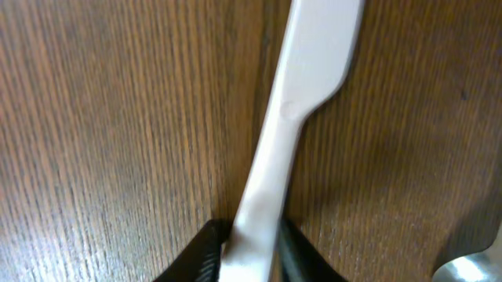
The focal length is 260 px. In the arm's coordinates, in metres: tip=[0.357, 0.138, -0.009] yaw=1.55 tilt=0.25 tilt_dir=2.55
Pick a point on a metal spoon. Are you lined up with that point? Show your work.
Metal spoon: at (476, 266)
Going straight down, the gripper lands at: (249, 230)
Gap right in the image ≈ 0.104 m
Gap up in the image ≈ -0.025 m
Image right, in the arm's axes = (cos(yaw), sin(yaw)) = (cos(1.55), sin(1.55)) = (0.021, 1.000)
Image up, in the arm's axes = (-sin(yaw), cos(yaw)) = (-1.000, 0.021)
Move = gap right * image right + gap up * image up = 0.104 * (0.021, 1.000) + (-0.025) * (-1.000, 0.021) = (0.027, 0.103) m
Target = tip + move = (0.357, 0.138) + (0.027, 0.103) = (0.384, 0.241) m
Distance to move = sqrt(0.027^2 + 0.103^2) = 0.106 m
Lined up (within 0.02 m)? 0.106 >= 0.02, so no
